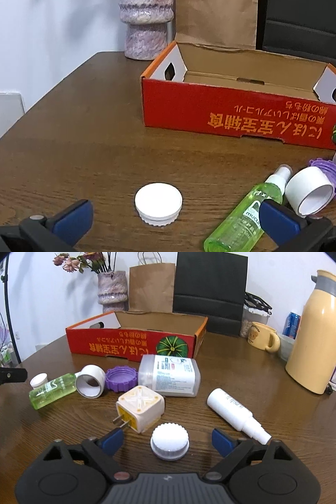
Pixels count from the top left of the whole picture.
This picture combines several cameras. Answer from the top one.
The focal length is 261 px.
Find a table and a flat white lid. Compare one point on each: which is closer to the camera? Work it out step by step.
Table: at (45, 149), depth ~ 30.5 cm
Flat white lid: at (158, 205), depth ~ 21.7 cm
Depths: 21.7 < 30.5
Closer to the camera: flat white lid
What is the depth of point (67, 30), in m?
0.695
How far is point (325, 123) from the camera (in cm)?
30.0
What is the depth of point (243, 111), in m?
0.314
